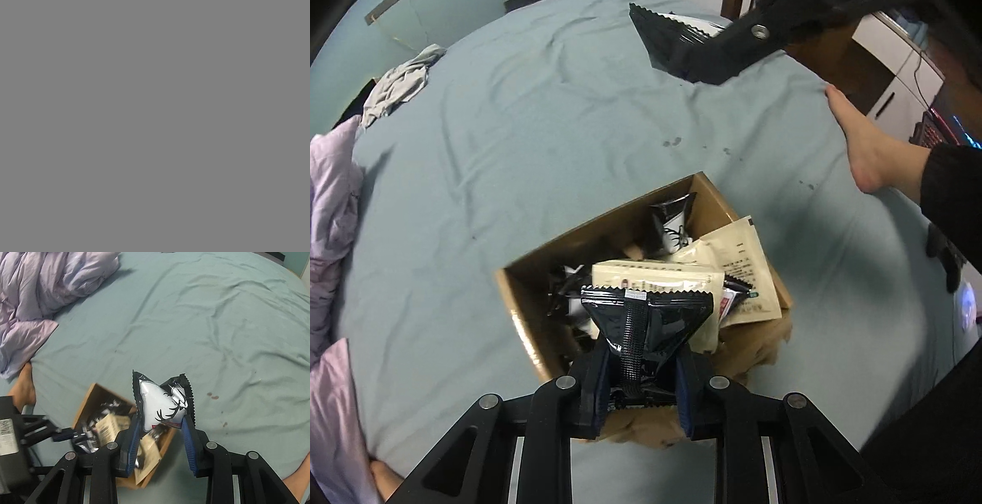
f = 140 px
Operator: Let me know the depth of the white packet at (161, 403). Use metres. Answer in a sentence.
Robot: The camera is separated from the white packet at (161, 403) by 0.123 m.
Operator: How far would I have to move to get from the spot at pixel (169, 294) to the white packet at (161, 403) in a straight line (metres)? Answer in a sentence.
Robot: The white packet at (161, 403) lies at a distance from the spot at pixel (169, 294) of about 0.377 m.
Operator: Distance between the spot at pixel (229, 311) and the spot at pixel (173, 391) please
Use metres. Answer in a sentence.
Robot: The distance of the spot at pixel (229, 311) from the spot at pixel (173, 391) is about 0.329 m.
Operator: What's the camera's distance to the spot at pixel (169, 294) (metres)? Answer in a sentence.
Robot: The spot at pixel (169, 294) lies at roughly 0.381 m from the camera.
Operator: Depth estimate for the spot at pixel (270, 359), please. Use metres. Answer in a sentence.
Robot: The depth at the spot at pixel (270, 359) is 0.266 m.
Operator: Need to know the nearer one: the spot at pixel (273, 372) or the spot at pixel (116, 343). Answer in a sentence.
Robot: Depth-wise, of the spot at pixel (273, 372) and the spot at pixel (116, 343), the nearer is the spot at pixel (273, 372).
Operator: whats closer to the camera the spot at pixel (143, 458) or the spot at pixel (229, 311)
Answer in a sentence.
Robot: For the spot at pixel (143, 458) versus the spot at pixel (229, 311), closer to the camera is the spot at pixel (143, 458).
Operator: Range to the spot at pixel (173, 391) (metres)? Answer in a sentence.
Robot: The range from the camera to the spot at pixel (173, 391) is 0.130 m.
